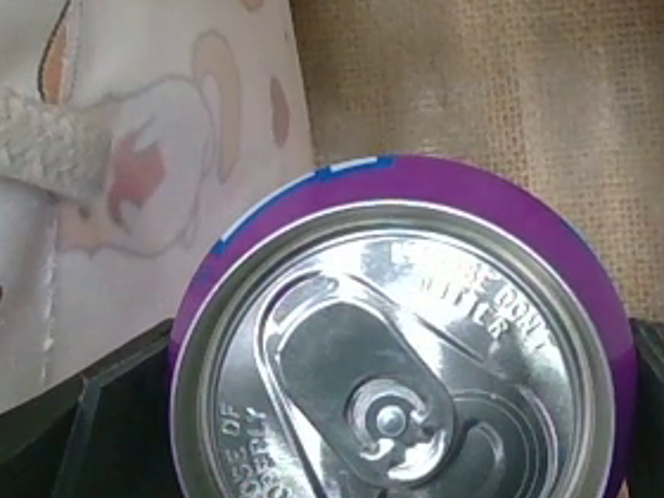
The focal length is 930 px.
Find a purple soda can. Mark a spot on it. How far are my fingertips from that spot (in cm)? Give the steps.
Where the fingertips would meet: pixel (409, 344), depth ≈ 14.9 cm
Purple soda can: pixel (406, 347), depth ≈ 11.2 cm
Ahead = object depth − fingertip depth = 11.2 − 14.9 = -3.7 cm
Right of the fingertips ≈ 0.1 cm
Down from the fingertips ≈ -0.4 cm
Straight-line distance = √(ahead² + right² + down²) = √((-3.7)² + 0.1² + (-0.4)²) = 3.7 cm
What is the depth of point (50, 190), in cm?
12.4
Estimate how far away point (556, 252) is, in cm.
11.5
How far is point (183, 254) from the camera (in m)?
0.17
